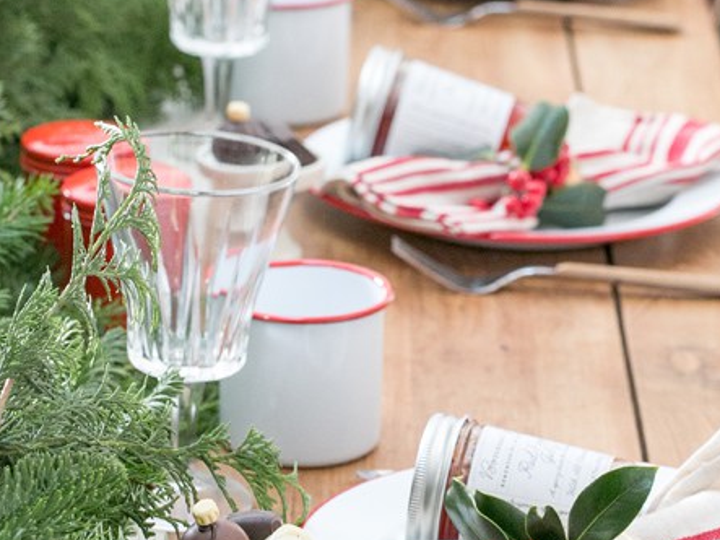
- Would the stemmed glass goblet at (200, 251) make it through a 0.2m-wide passage? Answer yes or no.
- Yes
